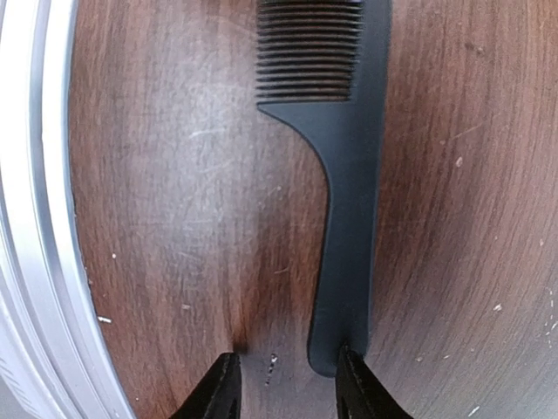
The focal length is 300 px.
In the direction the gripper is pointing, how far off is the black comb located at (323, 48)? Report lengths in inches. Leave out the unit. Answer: 0.6
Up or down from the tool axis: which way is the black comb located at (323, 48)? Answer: up
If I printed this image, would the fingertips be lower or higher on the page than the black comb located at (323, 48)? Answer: lower
